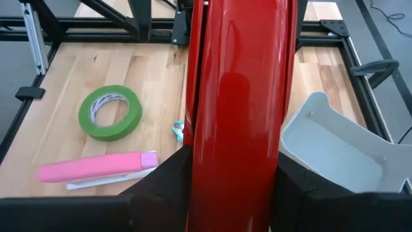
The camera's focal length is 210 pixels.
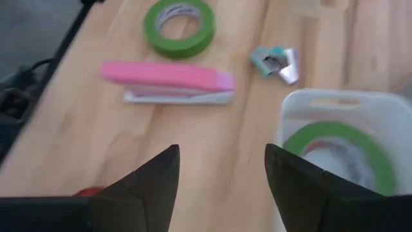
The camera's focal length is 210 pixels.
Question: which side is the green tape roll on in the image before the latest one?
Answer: left

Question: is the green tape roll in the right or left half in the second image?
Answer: right

